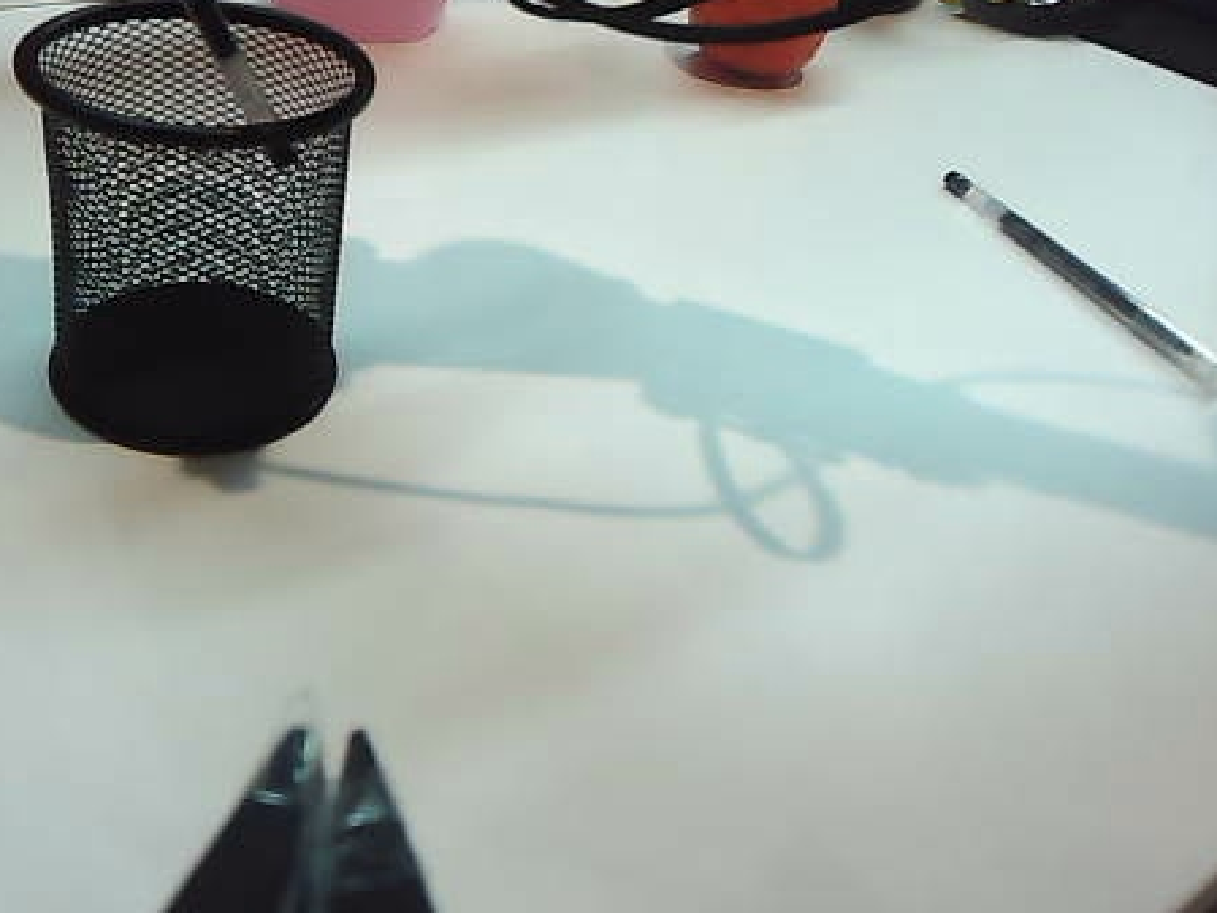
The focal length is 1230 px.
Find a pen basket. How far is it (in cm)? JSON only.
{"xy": [193, 261], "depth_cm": 31.1}
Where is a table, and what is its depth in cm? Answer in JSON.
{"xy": [635, 665], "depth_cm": 29.2}
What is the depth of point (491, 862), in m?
0.245
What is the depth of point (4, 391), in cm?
34.9
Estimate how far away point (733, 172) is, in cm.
53.0
